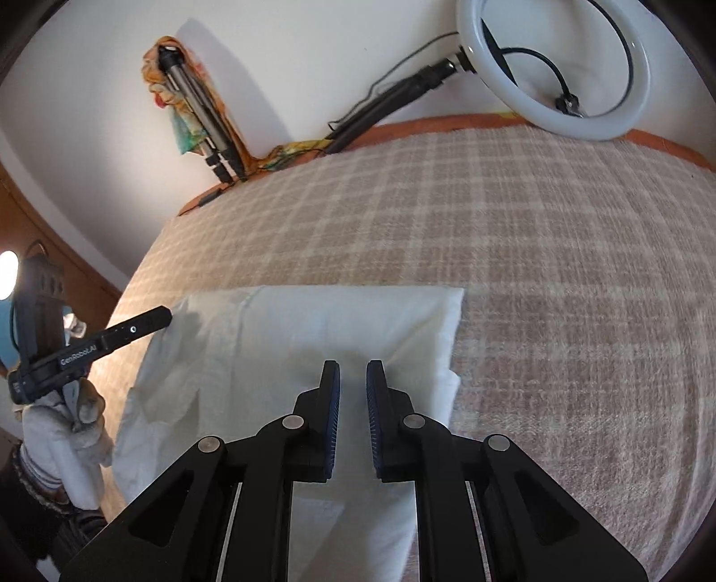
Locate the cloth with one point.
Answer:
(313, 331)

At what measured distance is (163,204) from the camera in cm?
70.8

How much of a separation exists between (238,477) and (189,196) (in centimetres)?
80.3

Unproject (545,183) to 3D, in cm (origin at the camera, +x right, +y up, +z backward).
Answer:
(15.2, 8.9, -16.3)

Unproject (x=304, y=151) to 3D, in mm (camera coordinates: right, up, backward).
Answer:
(-73, 215, -365)

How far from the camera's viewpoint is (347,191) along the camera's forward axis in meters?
0.251

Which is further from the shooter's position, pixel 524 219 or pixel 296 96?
pixel 296 96

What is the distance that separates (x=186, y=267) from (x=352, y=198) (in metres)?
0.238

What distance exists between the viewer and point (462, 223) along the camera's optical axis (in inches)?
6.80

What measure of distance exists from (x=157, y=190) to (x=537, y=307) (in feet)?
3.132

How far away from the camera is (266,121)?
403 mm

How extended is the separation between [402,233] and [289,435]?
0.506ft

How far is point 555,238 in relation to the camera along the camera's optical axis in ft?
0.447

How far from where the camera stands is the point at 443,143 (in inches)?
9.45

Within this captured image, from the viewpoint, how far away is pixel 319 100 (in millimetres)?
358

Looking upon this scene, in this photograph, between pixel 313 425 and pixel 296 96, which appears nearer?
pixel 313 425

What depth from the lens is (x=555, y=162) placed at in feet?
0.583

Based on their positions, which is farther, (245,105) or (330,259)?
(245,105)
